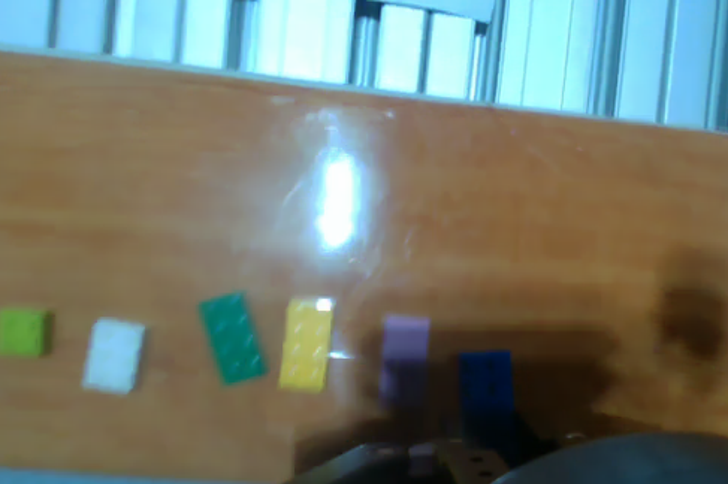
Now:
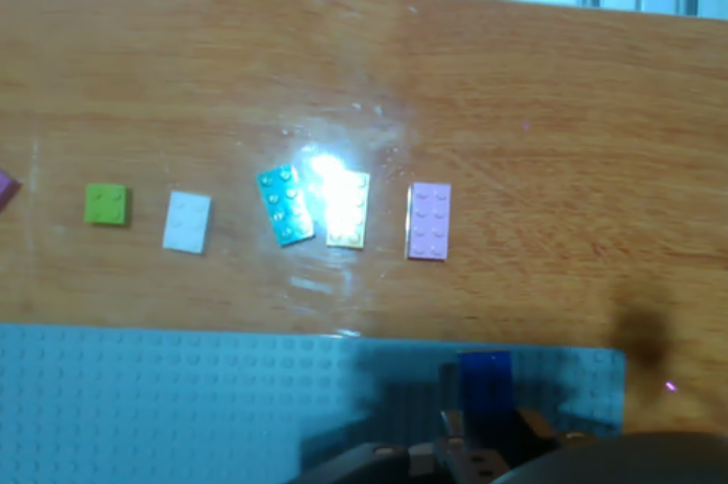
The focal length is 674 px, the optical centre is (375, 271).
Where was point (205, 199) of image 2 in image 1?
[137, 329]
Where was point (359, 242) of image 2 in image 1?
[318, 383]
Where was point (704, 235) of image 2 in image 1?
[722, 387]
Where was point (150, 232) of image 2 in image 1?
[72, 362]
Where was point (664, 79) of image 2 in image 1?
[682, 204]
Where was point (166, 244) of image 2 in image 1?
[89, 380]
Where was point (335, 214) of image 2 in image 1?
[292, 348]
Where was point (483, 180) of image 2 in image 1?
[466, 313]
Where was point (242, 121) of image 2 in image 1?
[187, 236]
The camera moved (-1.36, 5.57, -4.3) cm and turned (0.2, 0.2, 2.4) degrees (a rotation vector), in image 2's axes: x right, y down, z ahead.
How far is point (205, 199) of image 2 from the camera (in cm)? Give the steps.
In image 1: (137, 329)
Lens distortion: small
Without the rotation = (137, 329) rotated by (-0.2, -0.2, -2.4) degrees = (137, 341)
Disparity in y = 341 − 199 = 142 px
Pixels from centre = 341 − 271 = 70 px
Depth = (focal length × move down − pixels from centre × move ahead) / disparity = (674 × 5.57 − 70 × (-4.3)) / 142 = (3754.18 − (-301)) / 142 = 4055.18 / 142 = 28.6 cm
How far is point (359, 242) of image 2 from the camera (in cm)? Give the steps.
In image 1: (318, 383)
Lens distortion: small
Without the rotation = (318, 383) rotated by (-0.2, -0.2, -2.4) degrees = (320, 388)
Disparity in y = 388 − 242 = 146 px
Pixels from centre = 388 − 271 = 117 px
Depth = (focal length × move down − pixels from centre × move ahead) / disparity = (674 × 5.57 − 117 × (-4.3)) / 146 = (3754.18 − (-503.1)) / 146 = 4257.28 / 146 = 29.2 cm
